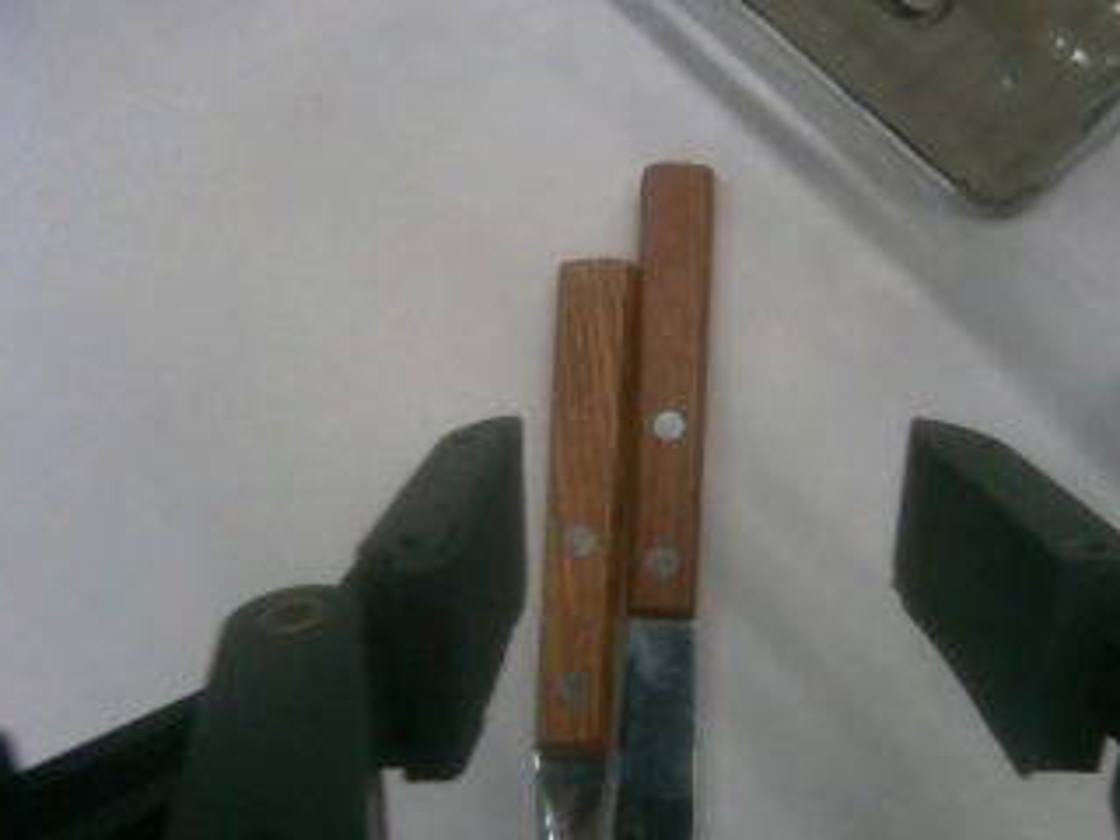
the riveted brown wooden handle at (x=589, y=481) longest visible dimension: 9.6 centimeters.
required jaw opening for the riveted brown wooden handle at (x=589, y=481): 1.4 centimeters.
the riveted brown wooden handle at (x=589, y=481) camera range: 14.6 centimeters.
